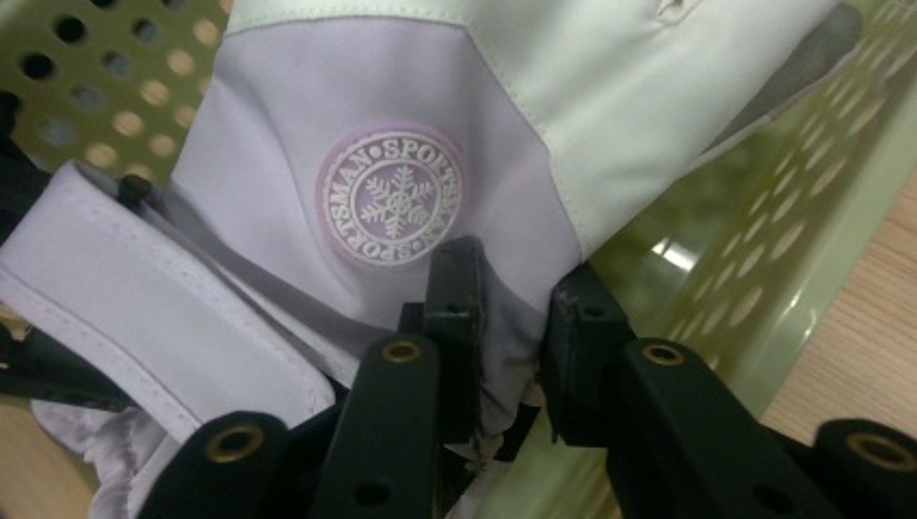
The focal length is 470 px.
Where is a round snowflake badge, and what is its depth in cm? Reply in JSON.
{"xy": [392, 197], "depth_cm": 8.8}
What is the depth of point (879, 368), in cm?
13.5
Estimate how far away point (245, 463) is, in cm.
5.2
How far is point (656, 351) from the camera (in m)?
0.070
